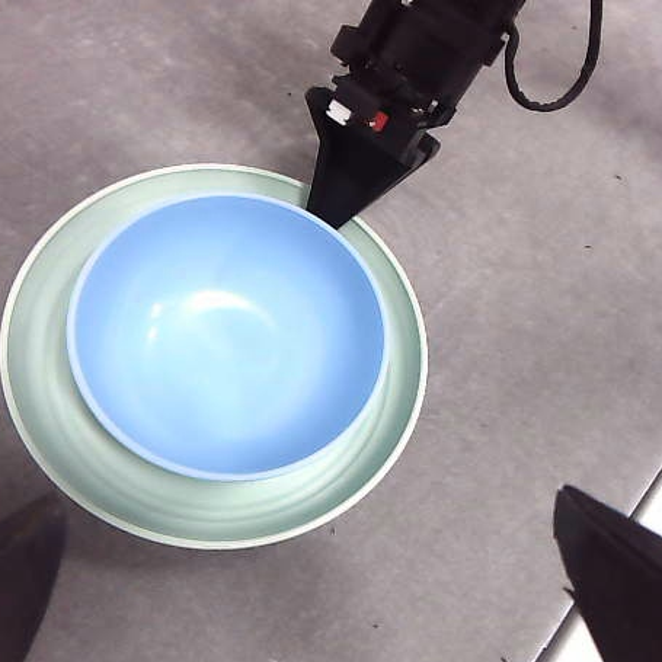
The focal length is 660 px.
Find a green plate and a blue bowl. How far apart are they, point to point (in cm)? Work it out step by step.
Green plate: pixel (159, 505), depth ≈ 26.7 cm
Blue bowl: pixel (226, 345), depth ≈ 32.7 cm
Offset across the image ≈ 6.8 cm
Depth offset = 32.7 - 26.7 = 6.0 cm
Distance = √(offset across the image² + depth offset²) = √(6.8² + 6.0²) = 9.1 cm
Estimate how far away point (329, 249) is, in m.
0.321
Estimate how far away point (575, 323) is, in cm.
39.1
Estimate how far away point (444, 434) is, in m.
0.339
